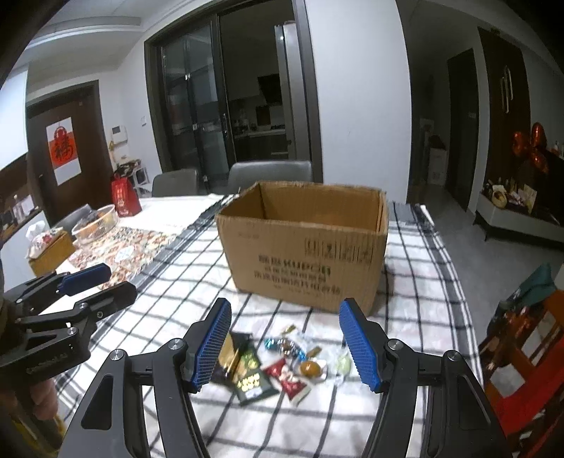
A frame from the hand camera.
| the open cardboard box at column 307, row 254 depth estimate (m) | 0.27 |
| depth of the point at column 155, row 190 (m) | 1.00 |
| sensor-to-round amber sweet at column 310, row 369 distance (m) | 0.23 |
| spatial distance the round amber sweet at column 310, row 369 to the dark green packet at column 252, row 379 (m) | 0.07 |
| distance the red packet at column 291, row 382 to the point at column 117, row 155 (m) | 2.63 |
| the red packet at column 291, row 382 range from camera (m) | 0.21 |
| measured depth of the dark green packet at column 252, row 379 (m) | 0.23 |
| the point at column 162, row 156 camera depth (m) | 1.78 |
